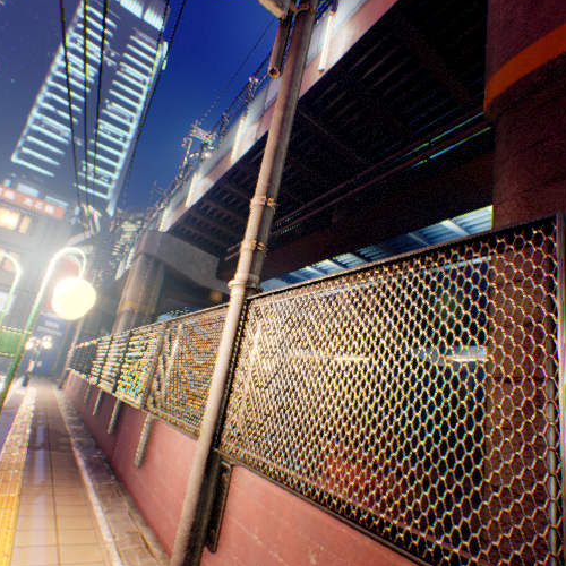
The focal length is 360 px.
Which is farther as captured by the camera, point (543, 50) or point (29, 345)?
point (29, 345)

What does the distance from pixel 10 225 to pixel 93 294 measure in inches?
1221

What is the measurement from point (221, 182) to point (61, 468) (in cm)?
1162

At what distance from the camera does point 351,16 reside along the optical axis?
8894mm

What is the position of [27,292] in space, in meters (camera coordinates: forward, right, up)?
(26.50, -18.69, -0.75)

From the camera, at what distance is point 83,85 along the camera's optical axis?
192 ft

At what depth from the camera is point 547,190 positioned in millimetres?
2960

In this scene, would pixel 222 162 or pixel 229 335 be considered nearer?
pixel 229 335

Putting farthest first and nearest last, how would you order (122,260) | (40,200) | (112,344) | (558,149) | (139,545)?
(122,260), (40,200), (112,344), (139,545), (558,149)

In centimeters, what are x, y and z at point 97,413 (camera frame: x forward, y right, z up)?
(824, -427, -303)

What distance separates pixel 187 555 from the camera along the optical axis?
2371 millimetres

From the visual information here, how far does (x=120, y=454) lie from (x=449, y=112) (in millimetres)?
10623

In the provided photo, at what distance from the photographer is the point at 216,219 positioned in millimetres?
18401

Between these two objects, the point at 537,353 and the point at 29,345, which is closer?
the point at 537,353

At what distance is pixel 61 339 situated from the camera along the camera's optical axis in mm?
28986

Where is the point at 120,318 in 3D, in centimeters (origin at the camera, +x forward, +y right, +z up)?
(2015, -907, -203)

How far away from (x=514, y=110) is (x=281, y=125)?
2.21 metres

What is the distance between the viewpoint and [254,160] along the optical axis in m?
13.3

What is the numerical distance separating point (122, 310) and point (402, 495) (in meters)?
21.2

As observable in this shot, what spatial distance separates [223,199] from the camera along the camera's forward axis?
1636 centimetres

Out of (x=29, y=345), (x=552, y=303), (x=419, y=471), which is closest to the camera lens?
(x=552, y=303)

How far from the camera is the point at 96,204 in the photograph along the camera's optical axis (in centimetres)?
5643

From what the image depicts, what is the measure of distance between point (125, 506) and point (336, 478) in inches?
530
